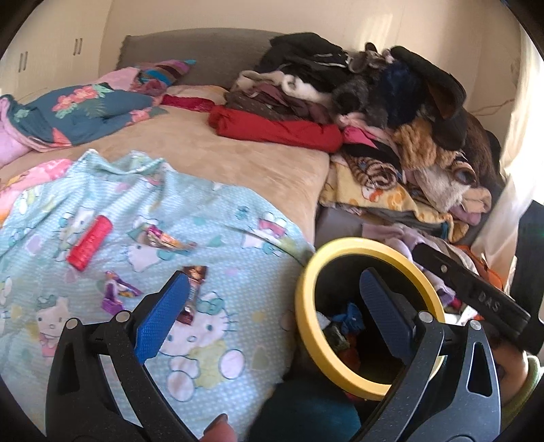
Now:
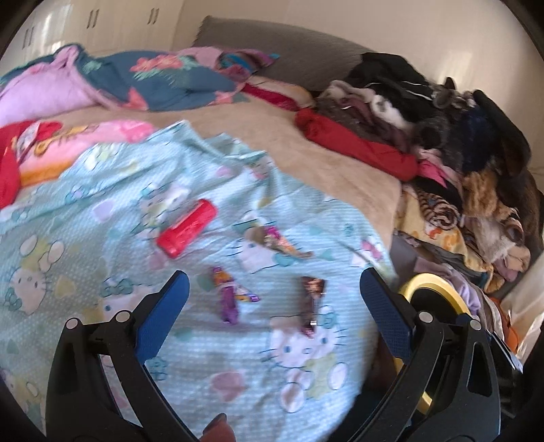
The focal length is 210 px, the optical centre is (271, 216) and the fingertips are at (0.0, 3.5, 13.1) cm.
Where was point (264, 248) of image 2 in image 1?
[149, 247]
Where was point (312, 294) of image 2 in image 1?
[191, 282]
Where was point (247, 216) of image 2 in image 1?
[137, 222]
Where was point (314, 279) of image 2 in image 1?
[195, 268]
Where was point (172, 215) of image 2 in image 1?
[80, 236]
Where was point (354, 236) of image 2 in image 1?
[248, 217]
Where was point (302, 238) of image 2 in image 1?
[189, 231]
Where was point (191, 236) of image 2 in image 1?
[91, 250]
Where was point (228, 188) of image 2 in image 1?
[125, 200]
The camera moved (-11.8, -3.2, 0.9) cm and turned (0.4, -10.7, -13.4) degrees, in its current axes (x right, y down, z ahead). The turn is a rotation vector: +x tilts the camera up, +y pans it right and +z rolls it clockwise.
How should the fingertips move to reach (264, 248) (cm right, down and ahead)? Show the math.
Same point in image 1: (149, 247)
Lens distortion: too large to triangulate
Estimated depth ~ 27.4 cm
Right of the camera = (x - centre x) * depth / focal length = (264 - 271) * 27.4 / 210 = -0.9 cm
Down from the camera = (y - centre y) * depth / focal length = (248 - 216) * 27.4 / 210 = 4.2 cm
Offset = (right, down, depth) - fingertips = (-0.9, 4.2, 27.4) - (0.0, 3.5, 13.1) = (-0.9, 0.7, 14.3) cm
If I closed now, would that point be between the fingertips? no
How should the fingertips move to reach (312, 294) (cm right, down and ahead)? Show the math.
Same point in image 1: (191, 282)
Lens distortion: too large to triangulate
Estimated depth ~ 23.5 cm
Right of the camera ~ 4.9 cm
Down from the camera ~ 9.4 cm
Offset = (right, down, depth) - fingertips = (4.9, 9.4, 23.5) - (0.0, 3.5, 13.1) = (4.9, 5.9, 10.4) cm
If I closed now, would that point be between the fingertips? no
